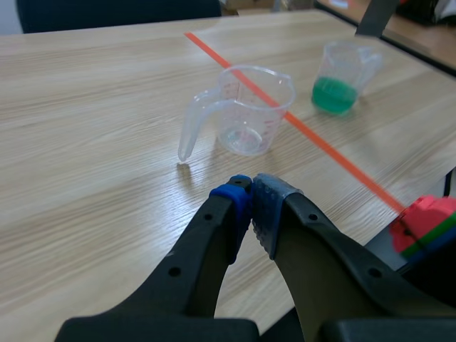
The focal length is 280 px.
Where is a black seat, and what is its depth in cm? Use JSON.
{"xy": [40, 16], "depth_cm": 50.3}
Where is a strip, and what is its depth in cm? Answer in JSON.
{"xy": [383, 195], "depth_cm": 37.2}
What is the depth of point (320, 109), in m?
0.485
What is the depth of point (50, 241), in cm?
25.2
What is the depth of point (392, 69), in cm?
66.1
